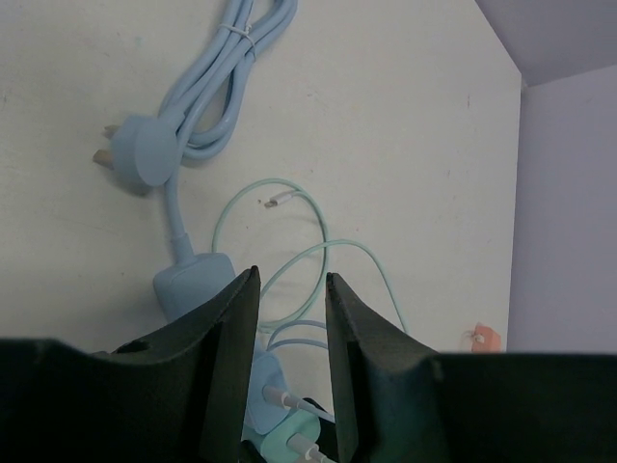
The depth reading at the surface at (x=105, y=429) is 4 cm.
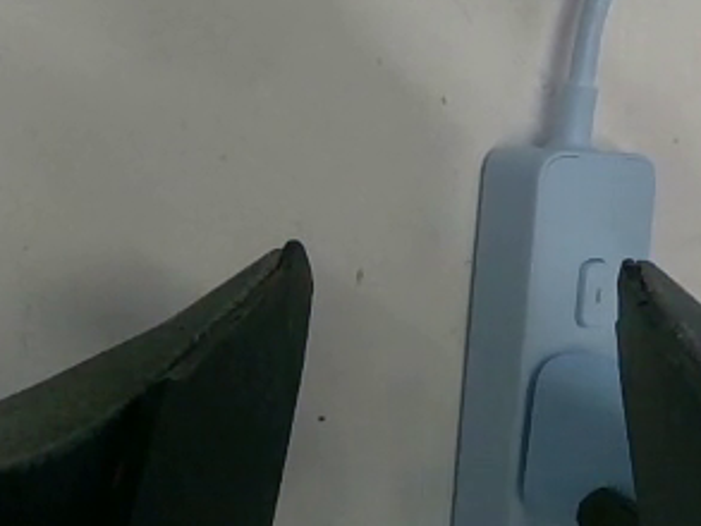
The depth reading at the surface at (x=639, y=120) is 28 cm.
